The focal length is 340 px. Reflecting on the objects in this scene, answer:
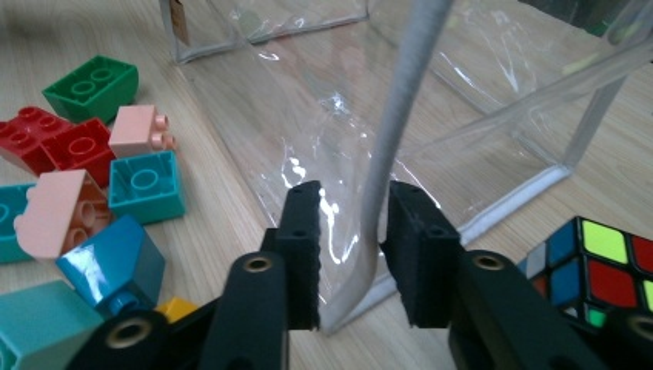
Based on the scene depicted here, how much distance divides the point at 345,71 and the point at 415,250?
24.2 cm

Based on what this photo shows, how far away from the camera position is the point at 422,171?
220mm

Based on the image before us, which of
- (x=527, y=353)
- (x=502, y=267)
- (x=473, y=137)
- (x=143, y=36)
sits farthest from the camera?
(x=143, y=36)

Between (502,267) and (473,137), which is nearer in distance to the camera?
(502,267)

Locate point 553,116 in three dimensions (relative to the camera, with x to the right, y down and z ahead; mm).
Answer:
(186, -57, 270)

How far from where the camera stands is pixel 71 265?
0.13m

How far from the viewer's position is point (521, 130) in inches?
10.05

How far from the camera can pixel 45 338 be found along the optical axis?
4.72 inches

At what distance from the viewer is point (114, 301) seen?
5.02 inches

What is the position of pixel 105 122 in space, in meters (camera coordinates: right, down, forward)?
(-0.144, -0.042, 0.218)

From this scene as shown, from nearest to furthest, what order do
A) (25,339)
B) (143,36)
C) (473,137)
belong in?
(25,339) → (473,137) → (143,36)

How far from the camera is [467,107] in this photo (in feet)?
0.88

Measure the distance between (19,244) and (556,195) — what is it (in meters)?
0.30

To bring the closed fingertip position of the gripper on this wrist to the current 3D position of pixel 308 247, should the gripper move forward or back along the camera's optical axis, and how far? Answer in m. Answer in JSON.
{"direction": "back", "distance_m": 0.038}

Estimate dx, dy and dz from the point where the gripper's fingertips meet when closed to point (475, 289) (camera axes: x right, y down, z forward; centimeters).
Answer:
(2.0, 1.2, -4.8)

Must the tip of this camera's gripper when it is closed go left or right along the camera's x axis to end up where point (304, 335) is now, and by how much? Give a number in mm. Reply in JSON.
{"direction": "left", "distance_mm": 19}

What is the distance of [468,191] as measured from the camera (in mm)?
212

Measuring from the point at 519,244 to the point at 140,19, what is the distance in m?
0.37

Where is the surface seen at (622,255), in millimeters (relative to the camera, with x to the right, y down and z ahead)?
(109, 25, 122)

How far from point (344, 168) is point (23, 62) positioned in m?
0.26

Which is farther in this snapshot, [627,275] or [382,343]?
[382,343]

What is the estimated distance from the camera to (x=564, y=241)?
133 millimetres

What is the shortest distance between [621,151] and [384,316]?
23.1cm

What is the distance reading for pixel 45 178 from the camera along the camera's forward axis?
0.508 feet

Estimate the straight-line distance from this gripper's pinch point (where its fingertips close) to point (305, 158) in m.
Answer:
0.12

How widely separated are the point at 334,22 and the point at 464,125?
0.18 meters

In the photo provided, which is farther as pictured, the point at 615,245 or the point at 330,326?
the point at 330,326
